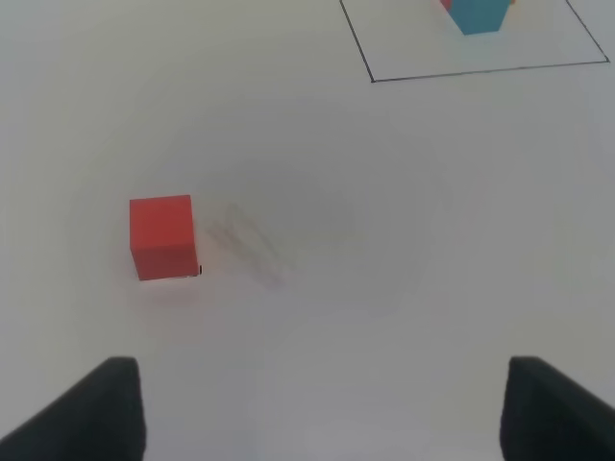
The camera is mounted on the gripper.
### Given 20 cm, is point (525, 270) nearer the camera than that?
no

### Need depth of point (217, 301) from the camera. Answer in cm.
39 cm

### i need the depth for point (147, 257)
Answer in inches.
15 in

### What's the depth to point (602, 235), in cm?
44 cm

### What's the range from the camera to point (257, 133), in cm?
48 cm

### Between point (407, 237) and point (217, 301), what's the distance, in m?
0.15 m

